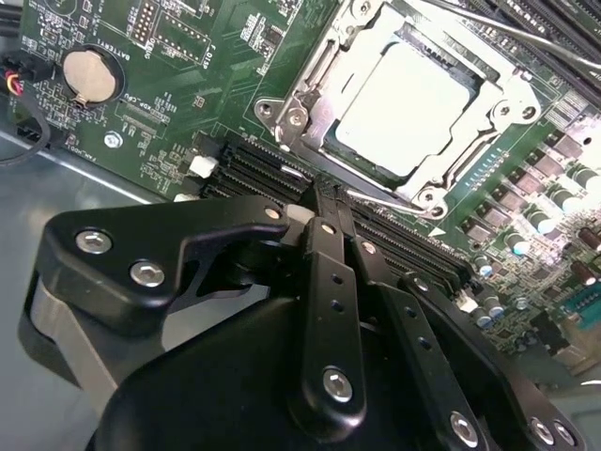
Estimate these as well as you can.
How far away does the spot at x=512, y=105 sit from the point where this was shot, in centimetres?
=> 14.6 centimetres.
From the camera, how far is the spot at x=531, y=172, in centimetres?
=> 16.5 centimetres.
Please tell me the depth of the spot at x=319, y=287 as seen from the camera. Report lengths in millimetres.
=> 86 millimetres.
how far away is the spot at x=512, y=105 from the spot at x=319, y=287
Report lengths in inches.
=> 4.6 inches.
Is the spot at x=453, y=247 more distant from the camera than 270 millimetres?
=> Nope.
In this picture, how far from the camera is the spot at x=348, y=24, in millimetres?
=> 133 millimetres.
